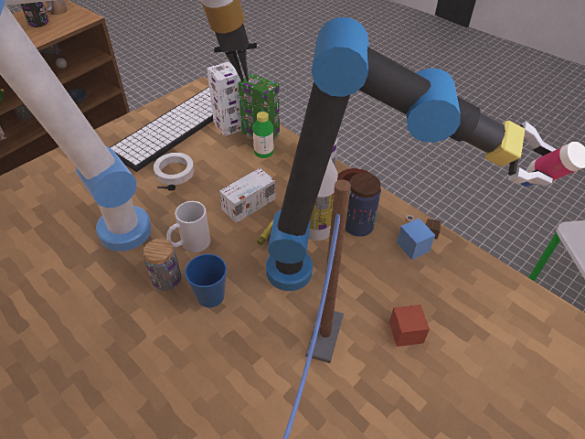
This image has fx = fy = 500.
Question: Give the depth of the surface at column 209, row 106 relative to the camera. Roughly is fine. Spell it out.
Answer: One hundred fifty-seven centimetres.

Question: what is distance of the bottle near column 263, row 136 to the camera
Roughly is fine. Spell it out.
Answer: One hundred thirty-seven centimetres.

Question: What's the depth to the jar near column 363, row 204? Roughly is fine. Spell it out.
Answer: One hundred fifteen centimetres.

